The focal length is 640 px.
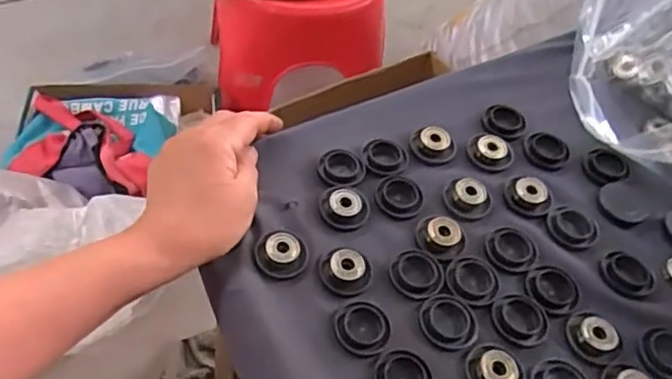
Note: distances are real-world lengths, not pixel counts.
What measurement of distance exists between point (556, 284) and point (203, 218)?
0.228 metres

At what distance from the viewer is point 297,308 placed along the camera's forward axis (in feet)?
1.296

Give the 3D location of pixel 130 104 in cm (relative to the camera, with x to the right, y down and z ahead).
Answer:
(-31.5, -13.0, 95.2)

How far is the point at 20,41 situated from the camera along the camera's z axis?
1.222 meters

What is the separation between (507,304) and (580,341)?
0.154 feet

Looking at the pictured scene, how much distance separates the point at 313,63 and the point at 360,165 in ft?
1.881

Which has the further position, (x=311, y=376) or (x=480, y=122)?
(x=480, y=122)

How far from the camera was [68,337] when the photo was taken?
0.350 meters

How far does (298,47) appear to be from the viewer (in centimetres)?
98.7

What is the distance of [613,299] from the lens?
1.409ft

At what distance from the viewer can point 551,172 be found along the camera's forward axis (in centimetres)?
48.8

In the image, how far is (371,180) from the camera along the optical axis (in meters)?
0.460

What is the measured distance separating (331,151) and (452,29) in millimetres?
749

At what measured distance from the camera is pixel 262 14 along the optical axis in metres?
0.975

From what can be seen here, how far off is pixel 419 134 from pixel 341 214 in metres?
0.097

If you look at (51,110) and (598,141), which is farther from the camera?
(51,110)

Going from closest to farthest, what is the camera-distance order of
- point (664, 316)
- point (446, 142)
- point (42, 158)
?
1. point (664, 316)
2. point (446, 142)
3. point (42, 158)

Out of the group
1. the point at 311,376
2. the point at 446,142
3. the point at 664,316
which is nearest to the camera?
the point at 311,376

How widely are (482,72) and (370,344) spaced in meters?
0.270

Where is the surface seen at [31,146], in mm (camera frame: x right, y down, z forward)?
(-441, -62, 887)

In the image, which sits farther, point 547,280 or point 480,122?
point 480,122

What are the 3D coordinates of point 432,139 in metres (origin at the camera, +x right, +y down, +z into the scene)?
(0.071, -0.037, 0.482)

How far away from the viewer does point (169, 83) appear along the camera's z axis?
103.5 cm
